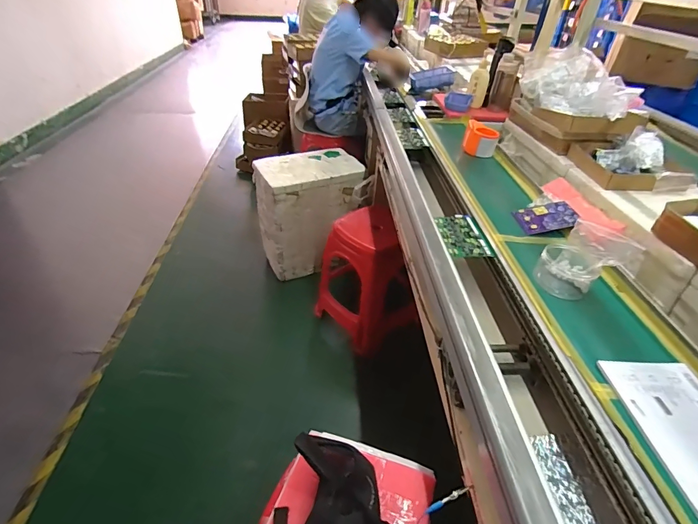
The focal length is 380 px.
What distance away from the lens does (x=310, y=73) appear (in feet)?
6.55

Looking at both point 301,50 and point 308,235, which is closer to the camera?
point 308,235

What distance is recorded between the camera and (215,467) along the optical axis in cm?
120.6

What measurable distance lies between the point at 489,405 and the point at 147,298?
159.9 cm

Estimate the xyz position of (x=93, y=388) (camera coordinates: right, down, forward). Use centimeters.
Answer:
(-90.7, 45.0, 134.6)

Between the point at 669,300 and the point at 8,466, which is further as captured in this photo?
the point at 8,466

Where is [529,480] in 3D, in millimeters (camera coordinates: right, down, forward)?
(204, 247, 431)

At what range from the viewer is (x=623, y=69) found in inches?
86.67

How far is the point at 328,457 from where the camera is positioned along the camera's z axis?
62.5 cm

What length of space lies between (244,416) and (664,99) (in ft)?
8.91

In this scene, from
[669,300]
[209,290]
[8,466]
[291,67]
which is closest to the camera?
[669,300]

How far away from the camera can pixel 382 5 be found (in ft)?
5.82

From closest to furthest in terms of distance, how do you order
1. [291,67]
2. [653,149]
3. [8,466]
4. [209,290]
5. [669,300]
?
[669,300] → [653,149] → [8,466] → [209,290] → [291,67]

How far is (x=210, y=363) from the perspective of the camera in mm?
1554

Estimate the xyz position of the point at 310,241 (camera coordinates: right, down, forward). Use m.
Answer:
(-0.176, -0.092, 1.722)

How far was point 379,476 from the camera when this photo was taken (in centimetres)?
68.4

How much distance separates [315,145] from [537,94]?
1.31 m

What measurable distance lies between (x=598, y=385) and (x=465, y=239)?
387 mm

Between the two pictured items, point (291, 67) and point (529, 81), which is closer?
point (529, 81)

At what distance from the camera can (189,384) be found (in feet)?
4.86

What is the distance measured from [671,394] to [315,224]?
135.1 cm

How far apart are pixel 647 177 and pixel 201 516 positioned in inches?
59.68

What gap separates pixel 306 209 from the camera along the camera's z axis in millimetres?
1618
